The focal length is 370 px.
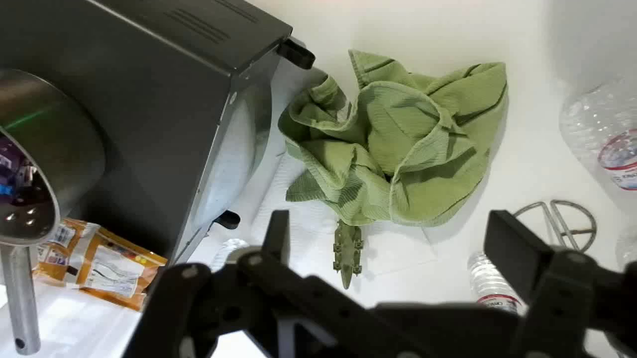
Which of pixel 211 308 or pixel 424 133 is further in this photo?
pixel 424 133

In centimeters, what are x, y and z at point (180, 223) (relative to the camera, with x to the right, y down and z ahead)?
(-15.2, 4.7, 39.8)

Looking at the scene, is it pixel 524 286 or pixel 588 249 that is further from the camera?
pixel 588 249

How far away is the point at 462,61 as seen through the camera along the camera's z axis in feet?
1.431

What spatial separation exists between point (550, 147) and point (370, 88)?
249 millimetres

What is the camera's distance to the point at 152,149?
0.351 metres

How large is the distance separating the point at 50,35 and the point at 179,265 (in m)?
0.305

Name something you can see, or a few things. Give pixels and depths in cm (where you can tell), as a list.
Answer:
- dinosaur (348, 251): 61.4 cm
- green cloth (417, 139)

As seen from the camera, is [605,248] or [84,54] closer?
[84,54]

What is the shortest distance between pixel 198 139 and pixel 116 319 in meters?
0.735

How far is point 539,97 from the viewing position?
1.444 feet

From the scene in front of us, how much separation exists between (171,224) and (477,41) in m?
0.404

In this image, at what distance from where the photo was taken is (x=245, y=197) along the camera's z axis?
629mm

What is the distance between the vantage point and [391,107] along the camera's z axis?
440mm

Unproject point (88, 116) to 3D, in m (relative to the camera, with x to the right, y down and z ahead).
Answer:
(-0.218, -0.061, 0.344)

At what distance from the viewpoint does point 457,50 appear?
1.411ft

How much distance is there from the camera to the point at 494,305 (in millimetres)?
505

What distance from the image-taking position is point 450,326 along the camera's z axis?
0.089m
